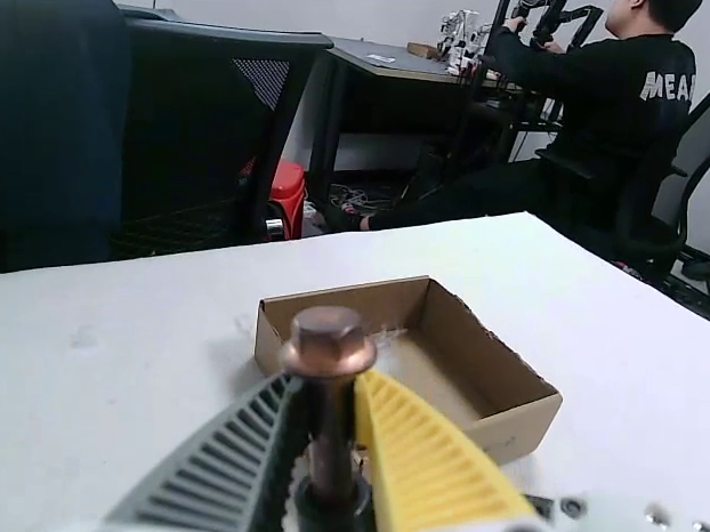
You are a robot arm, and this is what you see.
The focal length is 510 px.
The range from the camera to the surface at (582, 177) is 1.41 m.
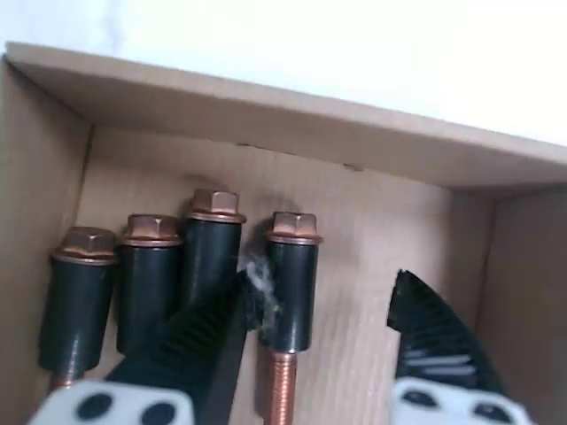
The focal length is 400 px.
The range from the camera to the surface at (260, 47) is 0.14 m.
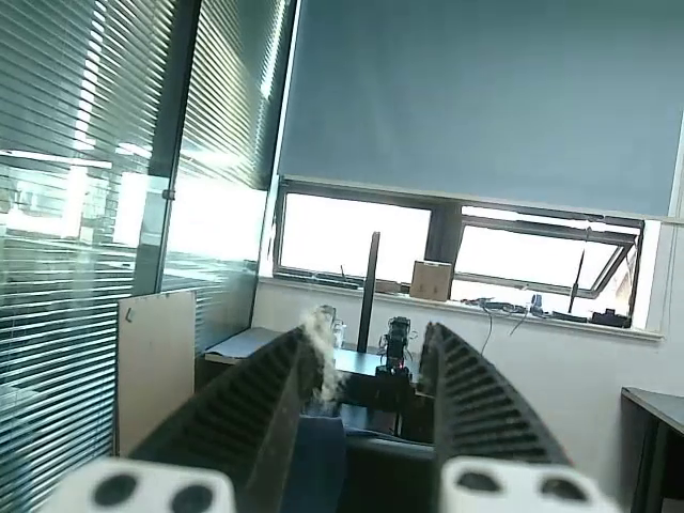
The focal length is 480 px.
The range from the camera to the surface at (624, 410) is 2.11 m.
